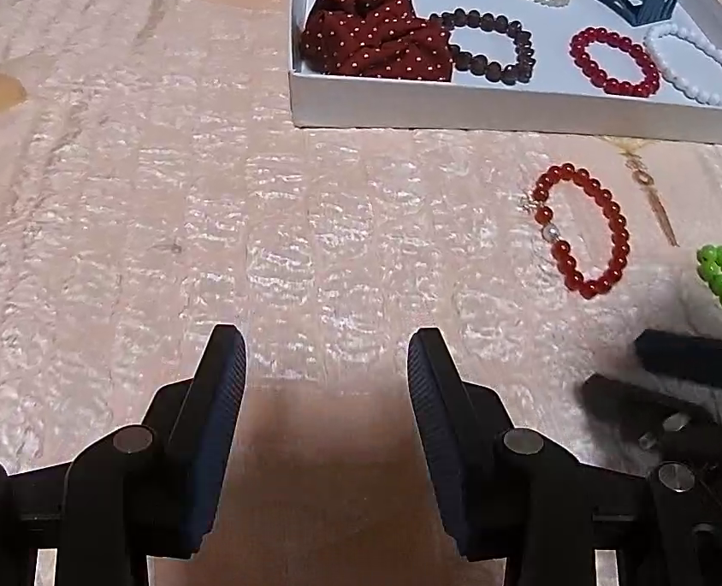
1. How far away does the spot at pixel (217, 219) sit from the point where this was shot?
Around 22.2 cm
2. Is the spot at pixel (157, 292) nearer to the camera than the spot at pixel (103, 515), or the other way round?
The spot at pixel (103, 515)
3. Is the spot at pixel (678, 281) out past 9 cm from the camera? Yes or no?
Yes
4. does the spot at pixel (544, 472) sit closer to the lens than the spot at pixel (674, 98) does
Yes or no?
Yes
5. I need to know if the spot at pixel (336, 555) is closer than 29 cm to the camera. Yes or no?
Yes
